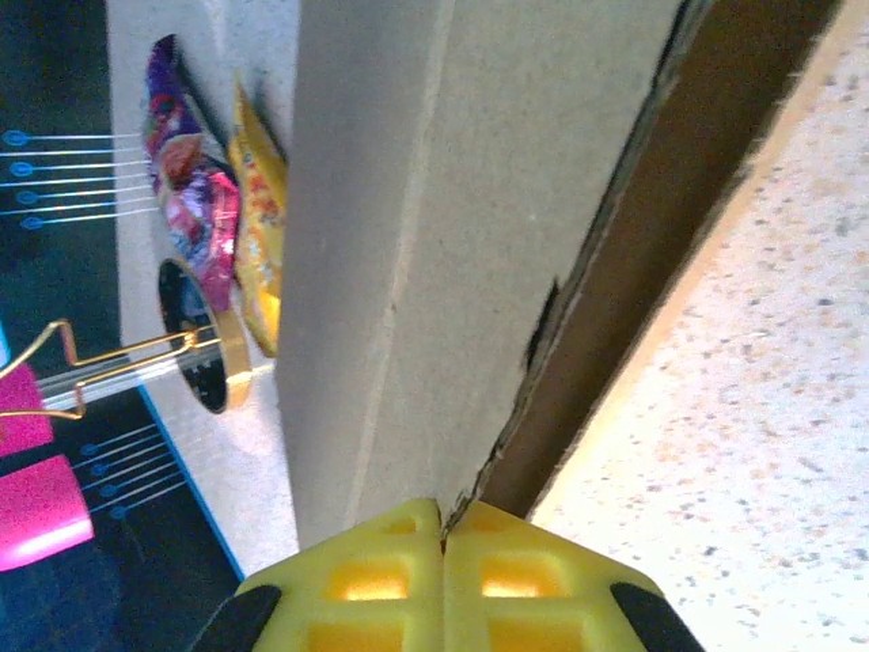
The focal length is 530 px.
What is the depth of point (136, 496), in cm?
77.2
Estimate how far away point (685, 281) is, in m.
0.176
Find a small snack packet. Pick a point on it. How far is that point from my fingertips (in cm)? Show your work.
Where the fingertips would meet: at (444, 528), depth ≈ 9.3 cm
Small snack packet: at (258, 163), depth ≈ 30.7 cm
Ahead = object depth − fingertip depth = 30.7 − 9.3 = 21.4 cm
Right of the fingertips ≈ -10.5 cm
Down from the fingertips ≈ -13.2 cm
Total distance = √(ahead² + right² + down²) = √(21.4² + (-10.5)² + (-13.2)²) = 27.2 cm
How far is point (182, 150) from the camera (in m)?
0.342
